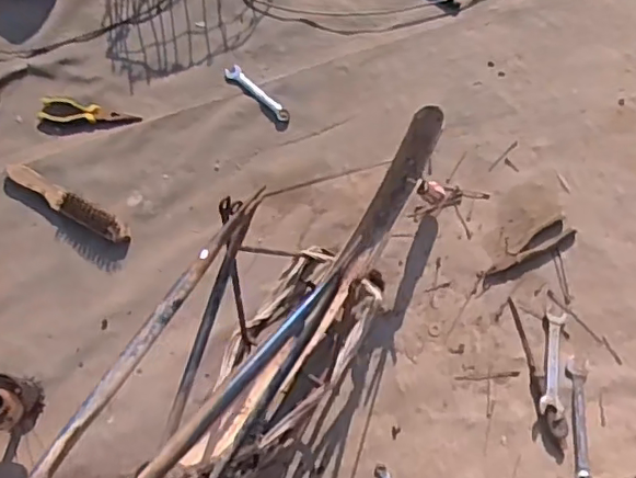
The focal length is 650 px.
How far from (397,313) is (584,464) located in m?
0.366

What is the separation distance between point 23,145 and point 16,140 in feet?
0.048

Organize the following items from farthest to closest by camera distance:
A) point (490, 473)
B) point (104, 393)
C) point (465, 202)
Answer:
point (465, 202), point (490, 473), point (104, 393)

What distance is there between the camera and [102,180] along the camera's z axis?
112.4 centimetres

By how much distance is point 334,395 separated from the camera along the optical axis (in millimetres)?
1033

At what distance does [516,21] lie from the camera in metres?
1.145

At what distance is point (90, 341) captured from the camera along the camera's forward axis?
1.066 metres

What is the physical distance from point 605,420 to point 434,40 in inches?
27.71

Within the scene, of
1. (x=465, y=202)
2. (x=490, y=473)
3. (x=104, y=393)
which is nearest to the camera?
(x=104, y=393)

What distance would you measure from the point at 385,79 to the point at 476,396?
562 millimetres

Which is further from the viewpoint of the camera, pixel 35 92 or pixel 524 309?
pixel 35 92

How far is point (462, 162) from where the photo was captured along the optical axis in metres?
1.110

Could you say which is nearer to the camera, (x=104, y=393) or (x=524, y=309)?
(x=104, y=393)

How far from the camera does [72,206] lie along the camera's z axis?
3.640 feet

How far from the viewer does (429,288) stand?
1.065 m

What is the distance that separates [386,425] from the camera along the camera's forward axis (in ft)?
3.314

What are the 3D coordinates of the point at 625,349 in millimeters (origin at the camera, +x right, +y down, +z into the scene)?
(494, 177, 1014)

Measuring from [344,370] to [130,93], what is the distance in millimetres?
601

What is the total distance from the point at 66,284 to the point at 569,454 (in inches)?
33.36

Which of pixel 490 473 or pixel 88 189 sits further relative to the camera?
pixel 88 189

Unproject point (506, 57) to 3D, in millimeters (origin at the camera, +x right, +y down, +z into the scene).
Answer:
(334, -321, 1131)

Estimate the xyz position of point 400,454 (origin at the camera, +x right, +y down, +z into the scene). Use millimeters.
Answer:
(128, 333, 999)

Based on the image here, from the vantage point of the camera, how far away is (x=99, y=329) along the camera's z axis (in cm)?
108.3
